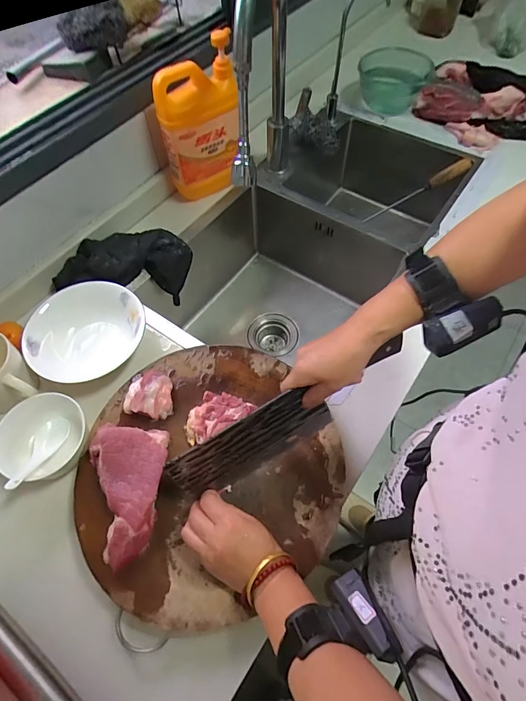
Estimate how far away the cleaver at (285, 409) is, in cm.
46.8
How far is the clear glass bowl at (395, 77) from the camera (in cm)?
96.7
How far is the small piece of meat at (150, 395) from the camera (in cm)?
52.6
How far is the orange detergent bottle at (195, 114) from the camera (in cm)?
71.4
